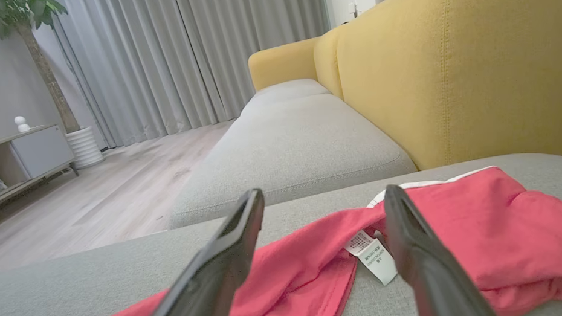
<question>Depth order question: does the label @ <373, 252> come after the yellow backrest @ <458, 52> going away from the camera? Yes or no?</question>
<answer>No.</answer>
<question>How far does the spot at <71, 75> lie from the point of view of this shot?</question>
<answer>3.65 metres or so.</answer>
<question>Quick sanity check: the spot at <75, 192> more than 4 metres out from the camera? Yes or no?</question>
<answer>No.</answer>
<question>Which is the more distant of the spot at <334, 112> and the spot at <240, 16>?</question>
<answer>The more distant is the spot at <240, 16>.</answer>
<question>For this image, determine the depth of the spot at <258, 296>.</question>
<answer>The spot at <258, 296> sits about 0.25 metres away.</answer>
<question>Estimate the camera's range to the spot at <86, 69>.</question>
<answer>It's roughly 3.64 metres from the lens.</answer>
